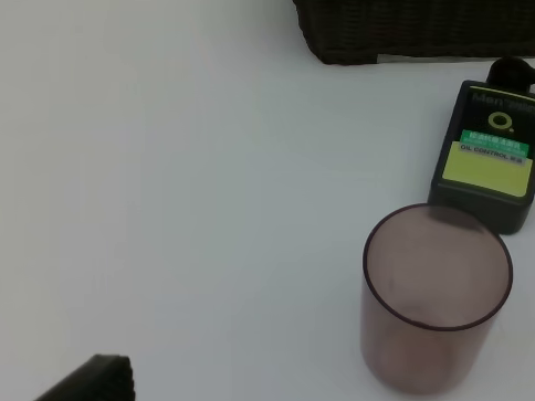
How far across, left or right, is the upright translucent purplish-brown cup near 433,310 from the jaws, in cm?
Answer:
Right: 5.4 centimetres
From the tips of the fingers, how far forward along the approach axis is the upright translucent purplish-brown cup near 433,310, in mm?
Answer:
Around 234 millimetres
